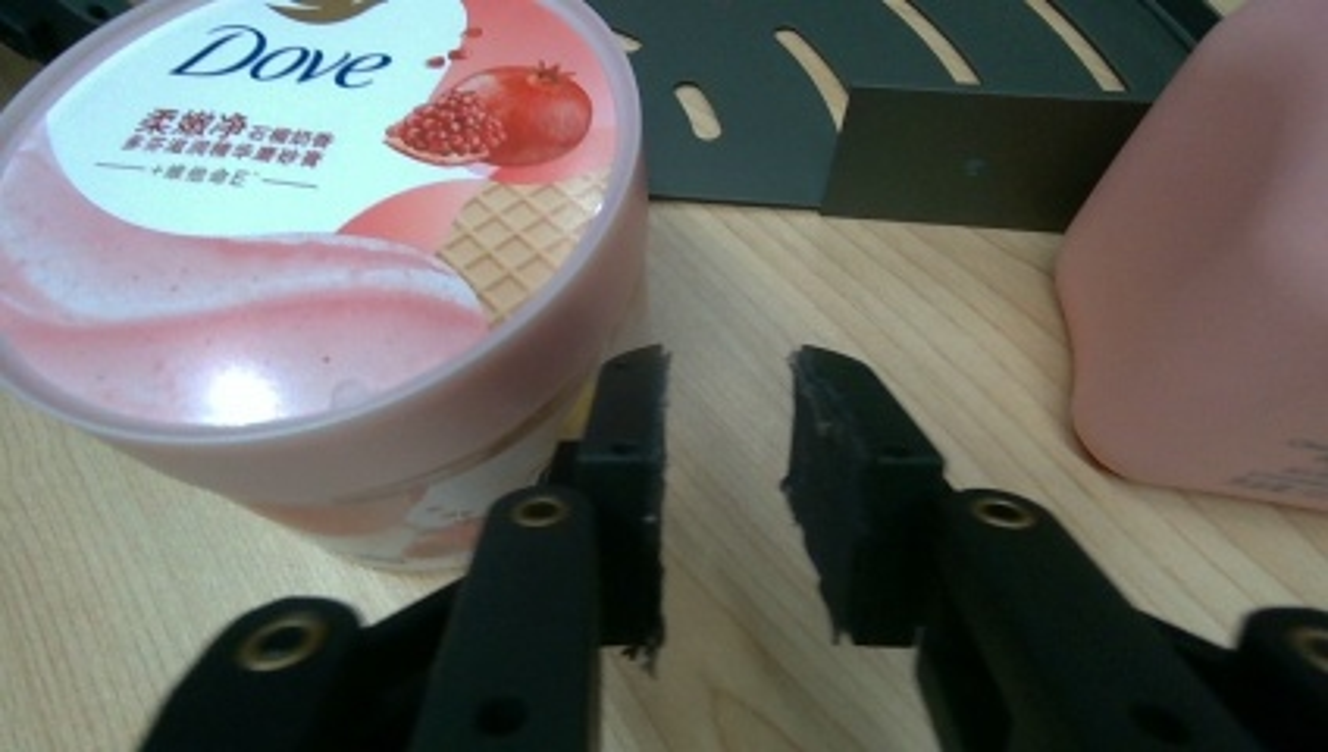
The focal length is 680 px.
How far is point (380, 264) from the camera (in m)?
0.09
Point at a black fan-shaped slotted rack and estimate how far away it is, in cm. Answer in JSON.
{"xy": [953, 151], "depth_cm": 15.4}
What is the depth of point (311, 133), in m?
0.10
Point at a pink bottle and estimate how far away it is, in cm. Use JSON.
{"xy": [1191, 274], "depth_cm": 10.6}
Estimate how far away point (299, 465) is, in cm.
8.0
